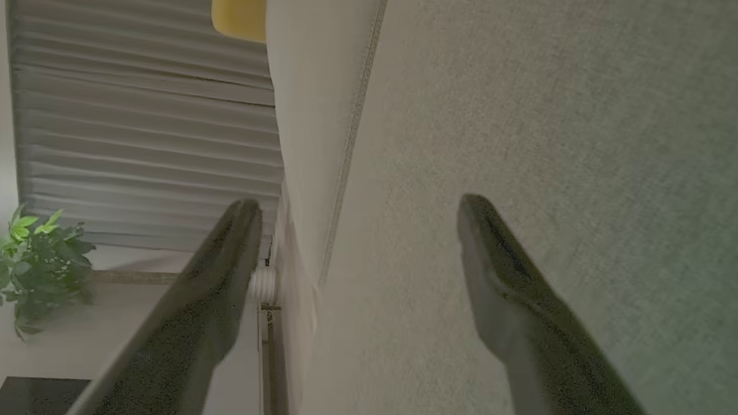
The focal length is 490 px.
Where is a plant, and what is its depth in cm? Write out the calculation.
Position in the image: (36, 259)
Edges: (11, 222), (60, 307)
Apparent size = √((60 − 11)² + (307 − 222)²) = 98 px
True size ≈ 67.9 cm
Distance from the camera = focal length × true size ÷ apparent size = 490 × 67.9 ÷ 98 = 339.5 cm
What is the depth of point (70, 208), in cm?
401.4
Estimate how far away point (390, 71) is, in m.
0.339
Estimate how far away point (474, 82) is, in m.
0.219
